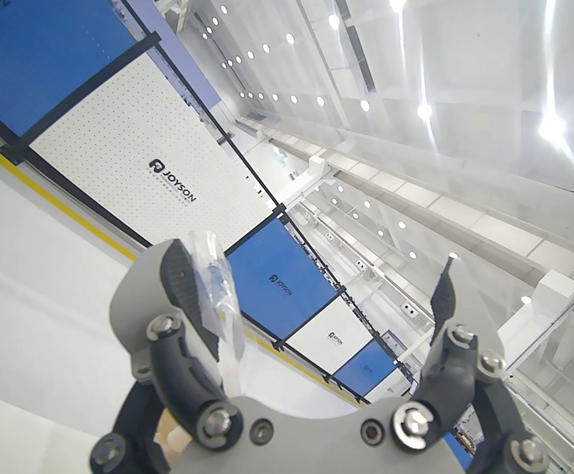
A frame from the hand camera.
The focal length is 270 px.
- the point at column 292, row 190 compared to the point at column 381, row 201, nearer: The point at column 381, row 201.
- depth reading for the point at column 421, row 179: 9.93 m.
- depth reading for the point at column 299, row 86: 12.80 m.
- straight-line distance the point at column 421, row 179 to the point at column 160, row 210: 10.18 m.
